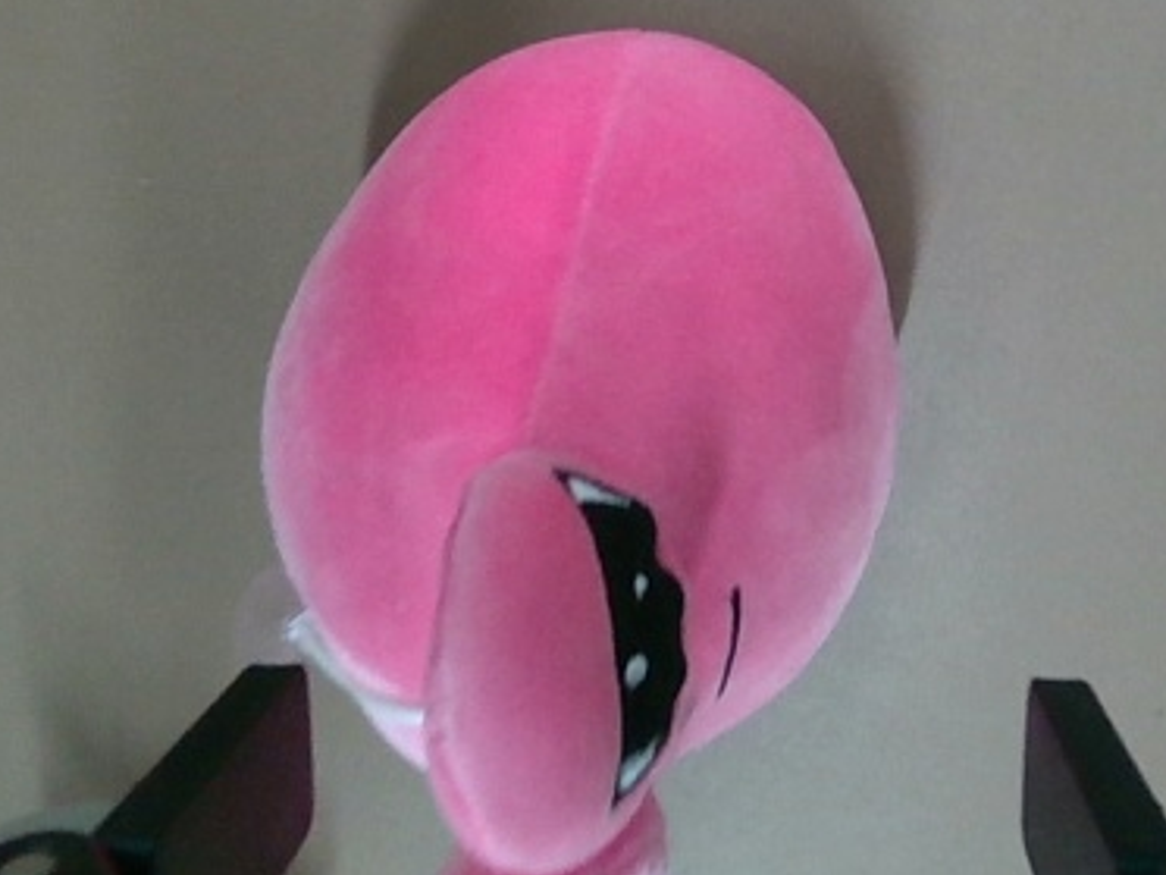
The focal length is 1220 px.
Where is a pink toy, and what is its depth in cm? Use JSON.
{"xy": [581, 412], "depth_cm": 21.5}
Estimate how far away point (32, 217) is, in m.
0.375
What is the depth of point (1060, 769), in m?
0.131
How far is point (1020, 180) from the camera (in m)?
0.326
